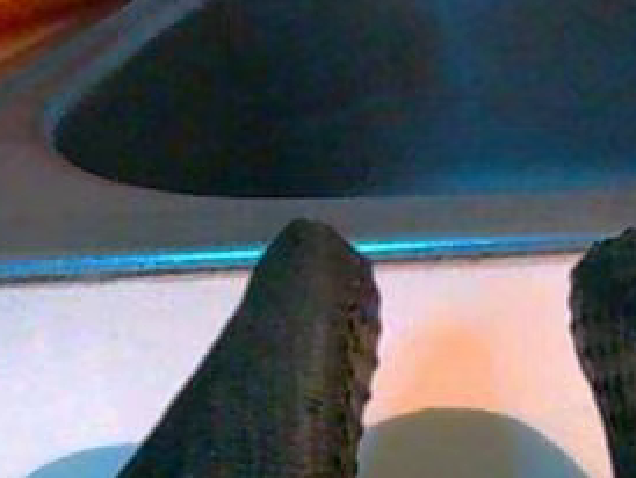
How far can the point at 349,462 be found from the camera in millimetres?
76

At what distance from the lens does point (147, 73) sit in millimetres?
358

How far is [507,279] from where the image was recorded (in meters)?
0.15

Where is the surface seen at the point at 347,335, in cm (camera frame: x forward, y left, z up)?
(9.0, -0.3, -0.9)

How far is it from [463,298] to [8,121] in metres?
0.17

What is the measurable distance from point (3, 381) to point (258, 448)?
0.297 ft

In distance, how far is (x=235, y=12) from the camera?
1.455 feet

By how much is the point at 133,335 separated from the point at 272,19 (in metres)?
0.34

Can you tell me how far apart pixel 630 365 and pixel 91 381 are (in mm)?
86

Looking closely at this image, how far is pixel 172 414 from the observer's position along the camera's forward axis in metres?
0.07

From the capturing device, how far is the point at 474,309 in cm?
14.2

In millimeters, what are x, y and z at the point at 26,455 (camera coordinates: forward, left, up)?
(132, 39, -29)

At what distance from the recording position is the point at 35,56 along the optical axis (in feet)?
1.09

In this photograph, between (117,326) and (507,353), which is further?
(117,326)

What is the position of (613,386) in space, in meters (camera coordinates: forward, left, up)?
(0.095, -0.031, -0.015)

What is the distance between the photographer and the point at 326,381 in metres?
0.08

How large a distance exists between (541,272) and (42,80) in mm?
210

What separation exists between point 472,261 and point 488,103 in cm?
37.1

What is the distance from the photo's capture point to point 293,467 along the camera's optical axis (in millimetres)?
68
